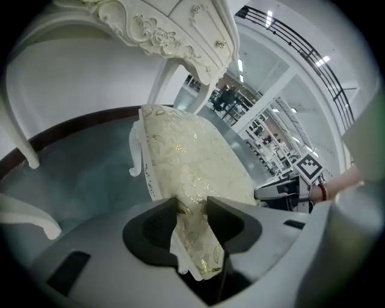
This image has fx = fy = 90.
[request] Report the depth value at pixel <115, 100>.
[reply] 497 mm.
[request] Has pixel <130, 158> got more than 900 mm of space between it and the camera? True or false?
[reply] False.
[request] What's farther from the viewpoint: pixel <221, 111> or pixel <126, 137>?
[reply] Pixel <221, 111>.
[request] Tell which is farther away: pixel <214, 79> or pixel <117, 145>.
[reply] Pixel <117, 145>.
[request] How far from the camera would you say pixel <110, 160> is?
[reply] 460 mm.
